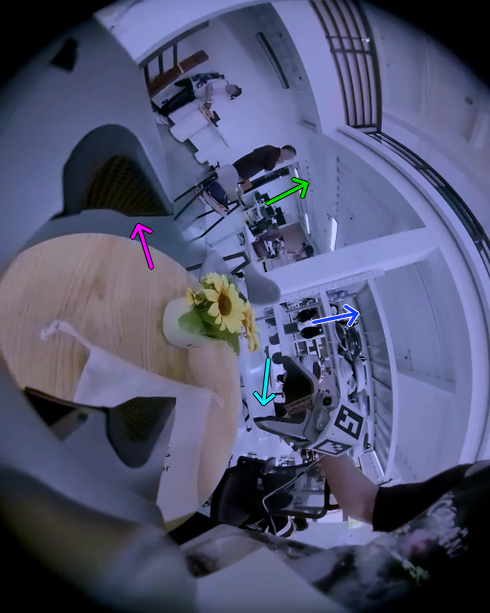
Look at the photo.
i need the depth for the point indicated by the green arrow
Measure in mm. 3849 mm
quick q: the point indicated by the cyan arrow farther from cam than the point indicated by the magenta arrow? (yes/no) yes
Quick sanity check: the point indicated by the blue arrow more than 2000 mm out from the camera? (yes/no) no
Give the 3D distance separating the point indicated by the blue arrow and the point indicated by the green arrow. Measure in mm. 5119 mm
